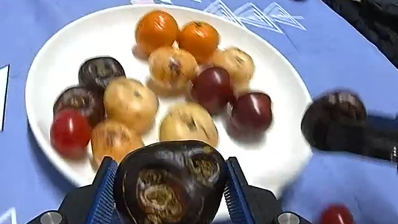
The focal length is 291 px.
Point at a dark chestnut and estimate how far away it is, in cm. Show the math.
Position in the image: (170, 192)
Opposite edges: (115, 196), (223, 193)
Size in the image = √((223 − 115)² + (196 − 193)²) = 108 px
Actual size ≈ 4.1 cm
Depth = focal length × actual size ÷ size in the image = 291 × 4.1 ÷ 108 = 11.0 cm
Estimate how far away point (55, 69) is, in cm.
25.5
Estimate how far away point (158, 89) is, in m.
0.278
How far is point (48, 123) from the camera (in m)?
0.207
